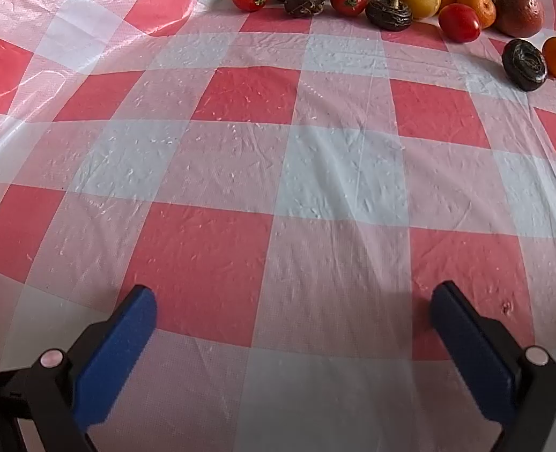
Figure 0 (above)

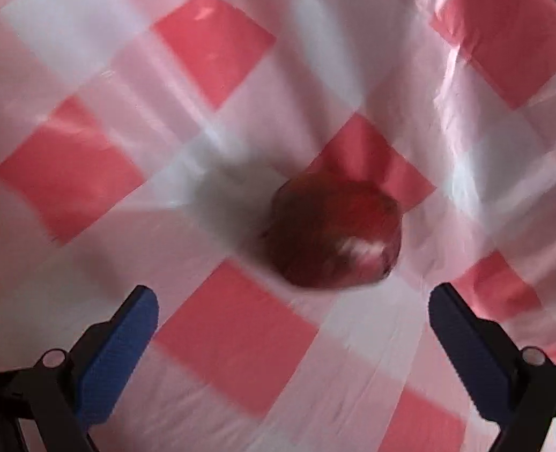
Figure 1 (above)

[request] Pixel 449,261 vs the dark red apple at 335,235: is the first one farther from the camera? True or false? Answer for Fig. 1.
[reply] true
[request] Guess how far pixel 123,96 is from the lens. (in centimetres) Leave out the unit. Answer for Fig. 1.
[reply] 12.7
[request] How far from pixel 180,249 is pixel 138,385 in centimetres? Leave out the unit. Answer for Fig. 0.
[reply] 5.7
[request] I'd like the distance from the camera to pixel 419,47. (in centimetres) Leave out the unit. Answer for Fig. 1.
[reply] 11.9
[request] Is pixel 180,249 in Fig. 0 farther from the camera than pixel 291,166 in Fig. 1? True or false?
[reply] false
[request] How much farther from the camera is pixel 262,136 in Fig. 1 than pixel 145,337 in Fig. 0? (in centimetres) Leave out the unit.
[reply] 7.1
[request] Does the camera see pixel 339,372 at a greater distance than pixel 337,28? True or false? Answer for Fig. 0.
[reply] false
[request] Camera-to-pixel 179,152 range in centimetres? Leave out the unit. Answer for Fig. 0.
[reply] 15.8
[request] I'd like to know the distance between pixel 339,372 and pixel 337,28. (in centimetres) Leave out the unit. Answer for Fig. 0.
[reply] 24.0
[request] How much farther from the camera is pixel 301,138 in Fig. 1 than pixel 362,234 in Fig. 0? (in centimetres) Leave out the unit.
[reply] 4.0
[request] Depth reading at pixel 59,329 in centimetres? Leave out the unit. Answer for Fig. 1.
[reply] 10.8
